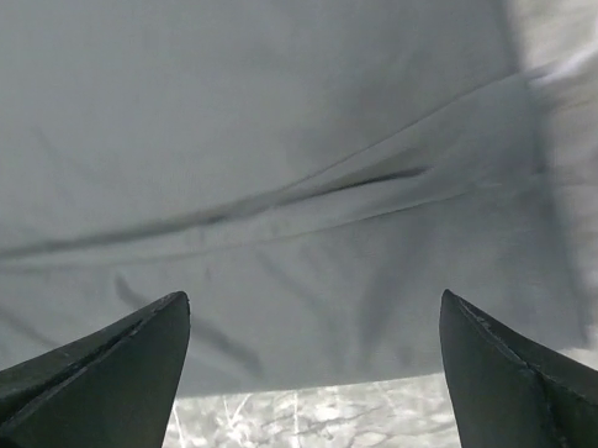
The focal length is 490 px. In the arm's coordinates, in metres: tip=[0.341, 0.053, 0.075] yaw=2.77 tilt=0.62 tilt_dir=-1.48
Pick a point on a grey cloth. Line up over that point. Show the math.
Grey cloth: pixel (292, 138)
Where the gripper would land: (365, 240)
Offset right in the image ≈ -0.032 m
Offset up in the image ≈ 0.042 m
Image right, in the arm's axes = (cos(yaw), sin(yaw)) = (cos(2.77), sin(2.77)) = (-0.932, 0.363)
Image up, in the arm's axes = (-sin(yaw), cos(yaw)) = (-0.363, -0.932)
Move = offset right × image right + offset up × image up = -0.032 × (-0.932, 0.363) + 0.042 × (-0.363, -0.932) = (0.015, -0.051) m
Goal = tip + move = (0.341, 0.053) + (0.015, -0.051) = (0.356, 0.002) m
Length of the move = √(0.015² + (-0.051)²) = 0.053 m
Lined up already (within 0.02 m)? 0.053 ≥ 0.02, so no
